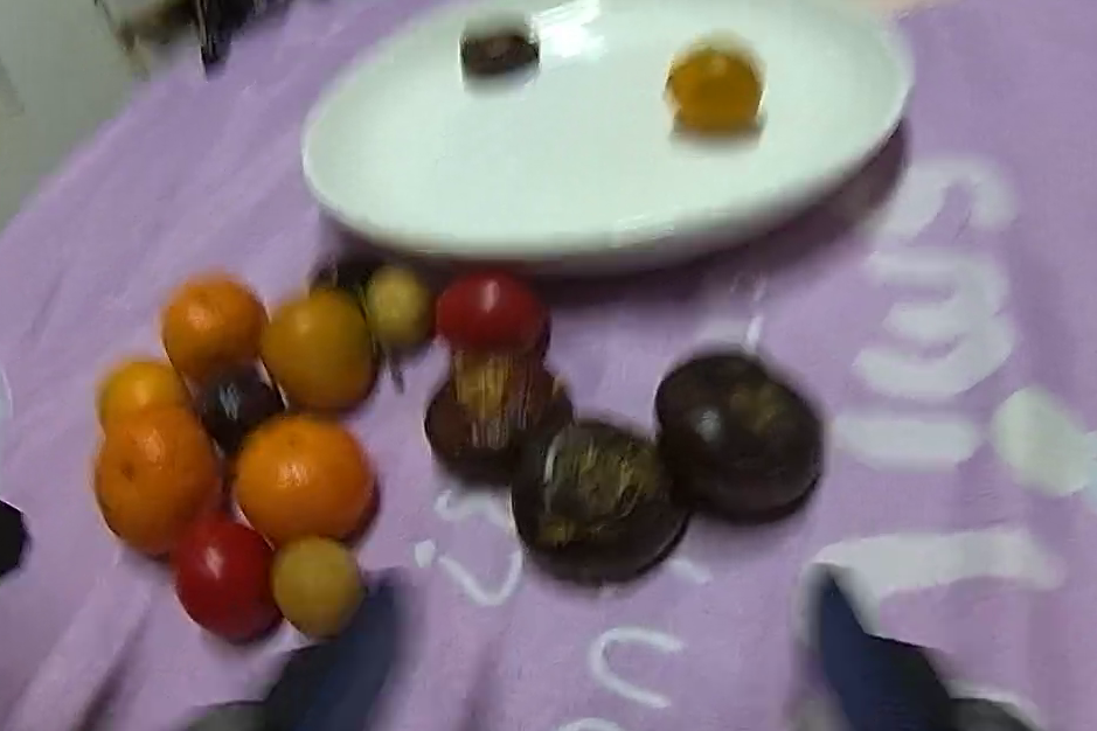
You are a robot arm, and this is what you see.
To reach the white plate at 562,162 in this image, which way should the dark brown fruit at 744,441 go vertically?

up

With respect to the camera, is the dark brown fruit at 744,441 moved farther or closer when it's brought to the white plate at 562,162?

farther

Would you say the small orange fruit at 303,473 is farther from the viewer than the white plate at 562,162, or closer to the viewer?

closer

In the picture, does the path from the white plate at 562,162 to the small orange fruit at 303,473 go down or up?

down

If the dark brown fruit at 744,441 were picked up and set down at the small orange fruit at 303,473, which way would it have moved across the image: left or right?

left

